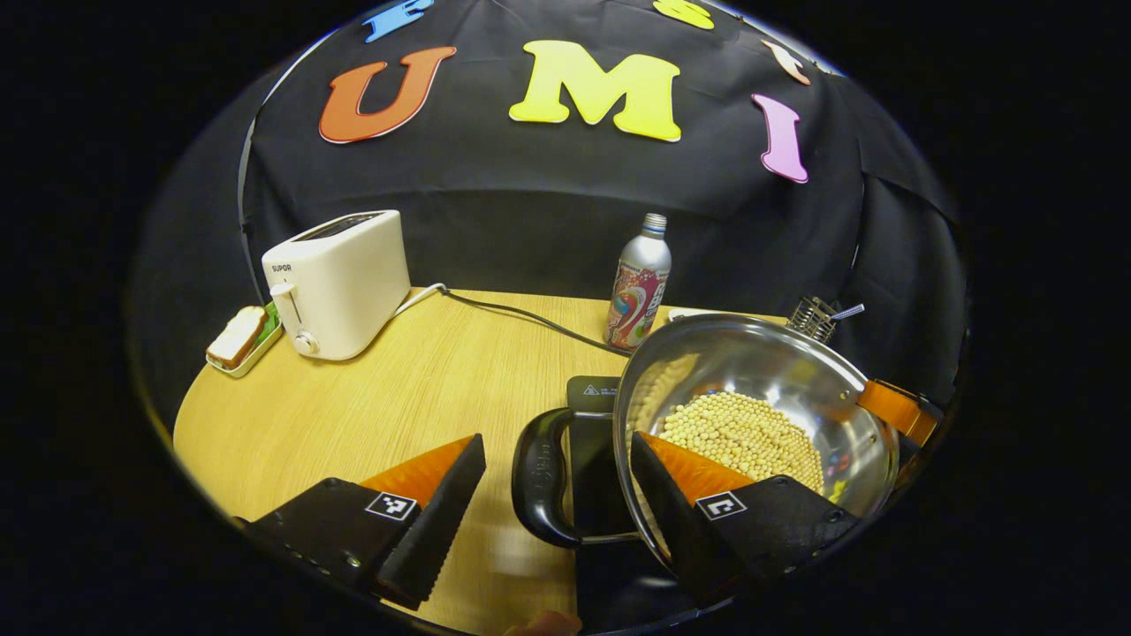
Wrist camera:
If you listed the objects in the order a Hebrew reader scans a line, which comes last, the white toaster or the bottle at <646, 257>? Format: JSON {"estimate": "the white toaster"}
Placing a thin print of this photo face down on a lightbox and looking down through the paper, which side would the white toaster appear on: left or right? Format: JSON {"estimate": "right"}
